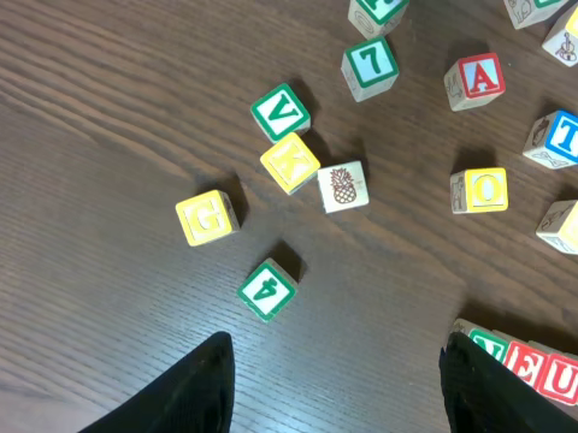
Pointing the fingers straight at the red-edged cube at (475, 84) calls for a shift of 98 mm to the right and 36 mm up.
Distance from the fingertips to the pineapple drawing at (341, 178): 179 mm.
The distance separating the block at (205, 211) from the fingertips is 188 mm.
Measured left/right from the fingertips, the yellow cube at (290, 162) sits 29 mm to the left.
